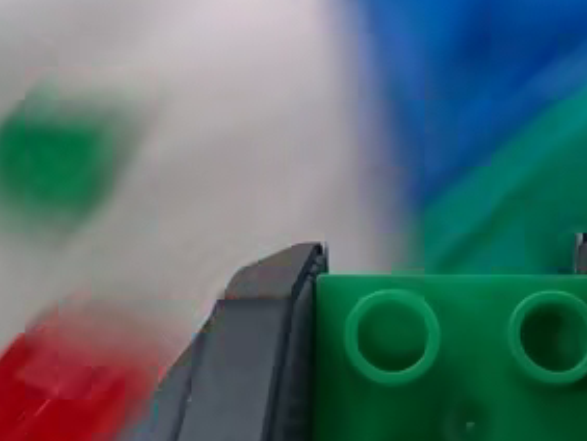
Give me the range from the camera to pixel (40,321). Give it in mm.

Roughly 238 mm from the viewpoint.

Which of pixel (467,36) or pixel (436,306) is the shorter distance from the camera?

Pixel (436,306) is in front.

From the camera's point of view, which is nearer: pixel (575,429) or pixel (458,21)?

Pixel (575,429).

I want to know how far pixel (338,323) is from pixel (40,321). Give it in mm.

Around 171 mm, point to point.

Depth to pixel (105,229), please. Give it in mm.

The depth is 258 mm.

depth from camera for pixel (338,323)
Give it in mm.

Roughly 85 mm.

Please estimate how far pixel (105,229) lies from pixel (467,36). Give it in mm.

About 139 mm.

